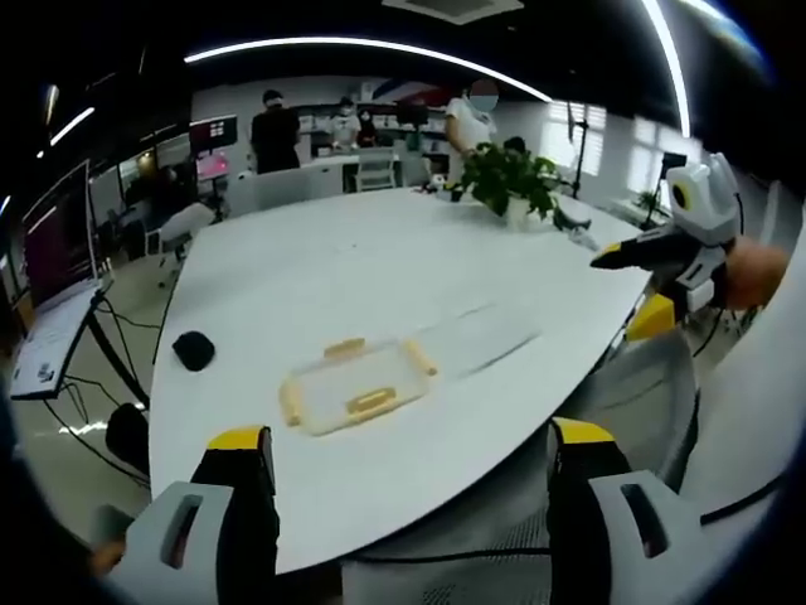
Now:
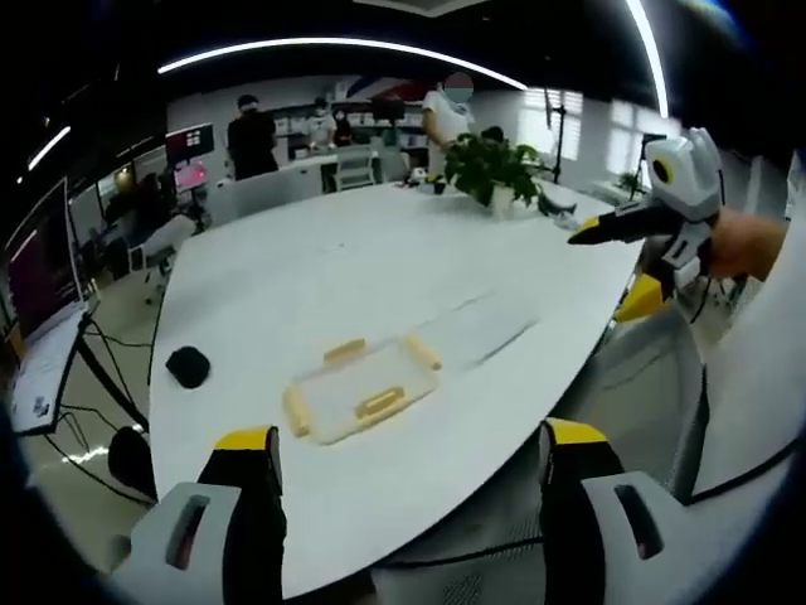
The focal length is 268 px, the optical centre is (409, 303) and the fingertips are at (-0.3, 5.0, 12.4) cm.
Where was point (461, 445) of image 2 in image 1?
[448, 449]
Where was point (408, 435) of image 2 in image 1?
[396, 435]
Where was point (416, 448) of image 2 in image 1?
[402, 447]
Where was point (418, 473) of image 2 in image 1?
[403, 472]
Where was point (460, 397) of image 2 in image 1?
[452, 403]
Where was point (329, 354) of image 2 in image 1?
[329, 350]
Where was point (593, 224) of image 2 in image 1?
[614, 249]
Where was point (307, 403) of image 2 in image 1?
[302, 396]
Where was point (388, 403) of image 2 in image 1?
[379, 402]
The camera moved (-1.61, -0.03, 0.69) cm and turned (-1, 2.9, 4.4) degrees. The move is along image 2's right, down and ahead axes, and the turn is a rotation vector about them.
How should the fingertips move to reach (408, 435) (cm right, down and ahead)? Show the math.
Match in image 1: (396, 435)
Lens distortion: small
Without the rotation = (396, 435) rotated by (1, -2.9, -4.4) degrees = (392, 431)
Disparity in x = 392 − 408 = -16 px
Pixels from centre = 392 − 409 = -17 px
Depth = (focal length × move right − pixels from centre × move ahead) ÷ disparity = (268 × (-1.61) − (-17) × 0.69) ÷ (-16) = (-431.48 − (-11.73)) ÷ (-16) = -419.75 ÷ (-16) = 26.2 cm
Right of the camera ≈ -0.1 cm
Down from the camera ≈ 14.1 cm
Offset = (right, down, depth) − fingertips = (-0.1, 14.1, 26.2) − (-0.3, 5.0, 12.4) = (0.2, 9.1, 13.8) cm
Would closing now pinch that exact spot? no
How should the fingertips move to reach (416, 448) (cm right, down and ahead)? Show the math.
Match in image 1: (402, 447)
Lens distortion: small
Without the rotation = (402, 447) rotated by (1, -2.9, -4.4) degrees = (399, 442)
Disparity in x = 399 − 416 = -17 px
Pixels from centre = 399 − 409 = -10 px
Depth = (focal length × move right − pixels from centre × move ahead) ÷ disparity = (268 × (-1.61) − (-10) × 0.69) ÷ (-17) = (-431.48 − (-6.9)) ÷ (-17) = -424.58 ÷ (-17) = 25.0 cm
Right of the camera ≈ 0.7 cm
Down from the camera ≈ 15.1 cm
Offset = (right, down, depth) − fingertips = (0.7, 15.1, 25.0) − (-0.3, 5.0, 12.4) = (1.0, 10.1, 12.6) cm
Would closing now pinch that exact spot? no
